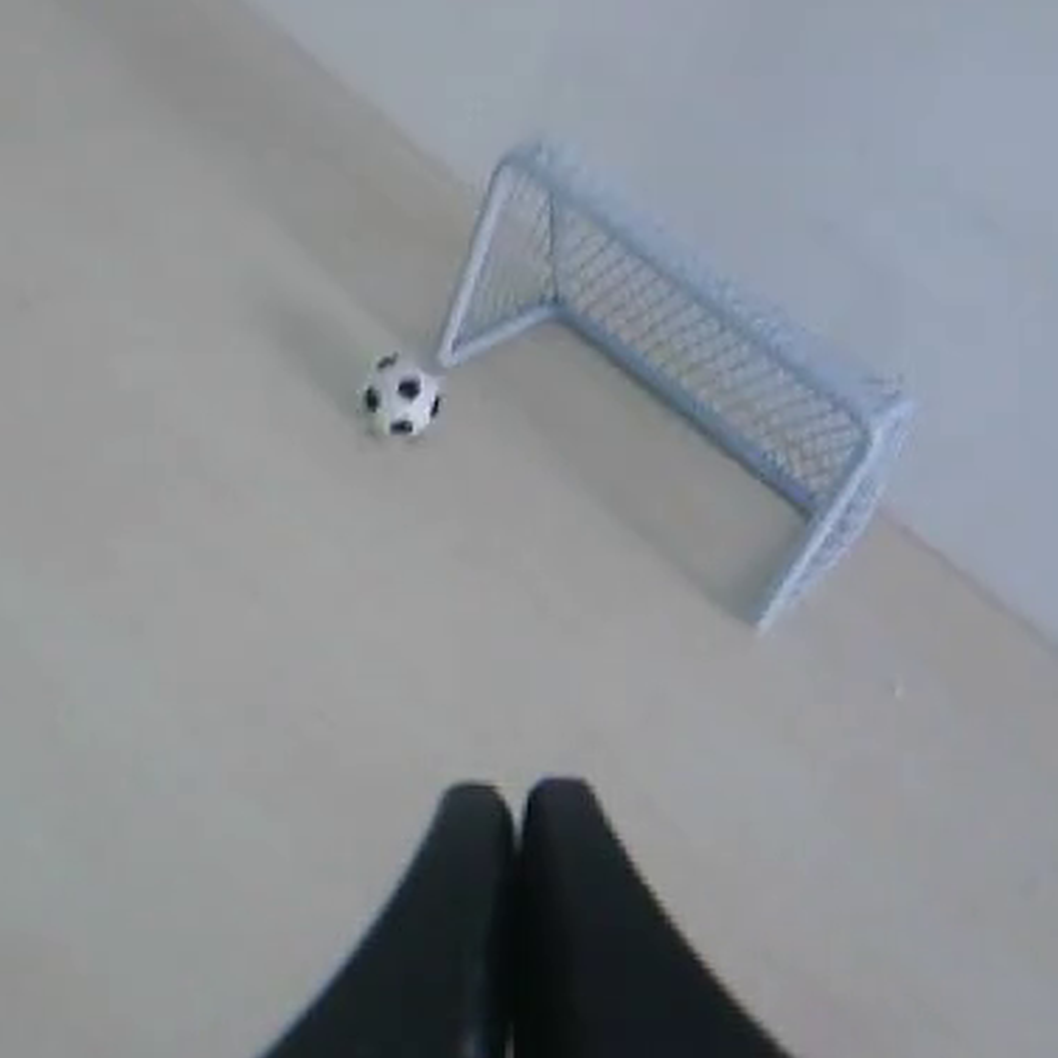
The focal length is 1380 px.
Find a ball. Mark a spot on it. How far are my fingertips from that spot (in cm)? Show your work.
Where the fingertips would meet: at (526, 879), depth ≈ 12.0 cm
Ball: at (402, 399), depth ≈ 62.1 cm
Forward = object depth - fingertip depth = 62.1 - 12.0 = 50.1 cm
Right of the fingertips ≈ -5.8 cm
Down from the fingertips ≈ -8.2 cm
Distance = √(forward² + right² + down²) = √(50.1² + (-5.8)² + (-8.2)²) = 51.1 cm
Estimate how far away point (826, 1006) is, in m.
0.487
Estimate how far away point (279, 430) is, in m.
0.602
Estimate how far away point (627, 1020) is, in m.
0.080
